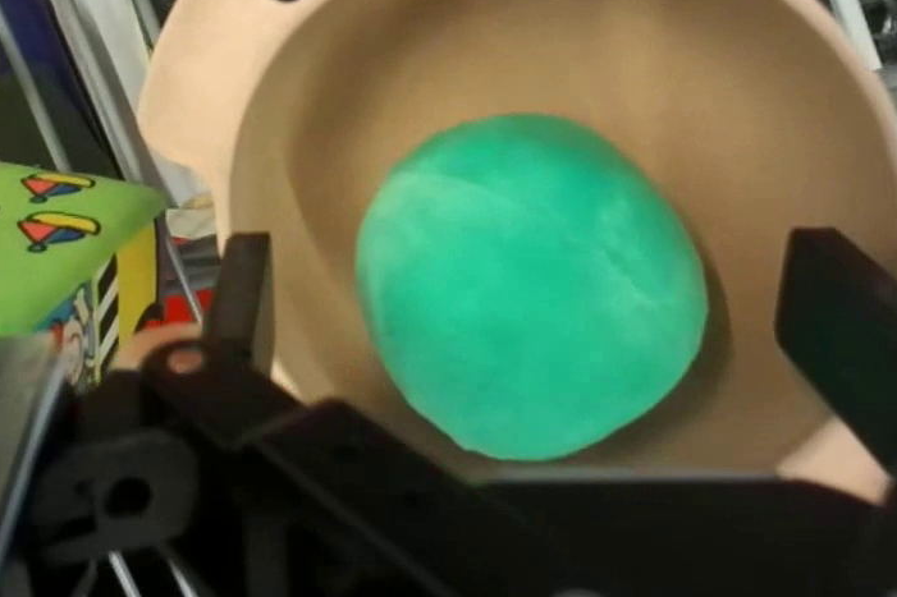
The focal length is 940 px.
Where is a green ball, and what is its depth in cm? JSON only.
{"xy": [532, 278], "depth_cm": 16.3}
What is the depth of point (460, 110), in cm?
18.6
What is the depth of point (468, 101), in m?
0.184
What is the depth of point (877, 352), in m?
0.132
